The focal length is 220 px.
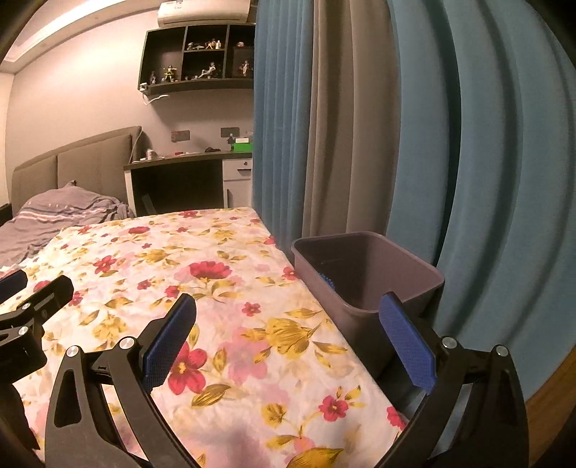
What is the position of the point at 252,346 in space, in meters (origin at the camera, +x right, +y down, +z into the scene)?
(-0.042, 0.136, 0.248)

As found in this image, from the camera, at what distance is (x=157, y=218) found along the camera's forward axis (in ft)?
2.171

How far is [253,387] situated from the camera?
0.193 m

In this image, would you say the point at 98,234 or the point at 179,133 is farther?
the point at 179,133

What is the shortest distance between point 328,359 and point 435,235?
29.8cm

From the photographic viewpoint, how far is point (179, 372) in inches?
7.72

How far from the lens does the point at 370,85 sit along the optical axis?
38.7 cm

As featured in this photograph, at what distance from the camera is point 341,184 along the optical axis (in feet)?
1.838

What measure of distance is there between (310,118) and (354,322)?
1.835 feet

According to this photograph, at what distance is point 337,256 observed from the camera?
48.7 cm

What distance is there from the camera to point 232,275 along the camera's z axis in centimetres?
39.1

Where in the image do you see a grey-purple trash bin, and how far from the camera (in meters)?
[367,281], 0.527 meters

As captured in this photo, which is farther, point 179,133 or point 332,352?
point 179,133

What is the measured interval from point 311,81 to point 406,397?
86.1 cm

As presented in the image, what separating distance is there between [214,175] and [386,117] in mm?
1310

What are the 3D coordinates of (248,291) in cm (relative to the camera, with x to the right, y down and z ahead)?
(-6.2, 9.1, 35.0)

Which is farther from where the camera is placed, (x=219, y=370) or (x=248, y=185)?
(x=248, y=185)

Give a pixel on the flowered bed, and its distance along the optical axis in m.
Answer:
[202, 288], 0.348 m

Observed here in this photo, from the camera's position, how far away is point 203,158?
53.03 inches
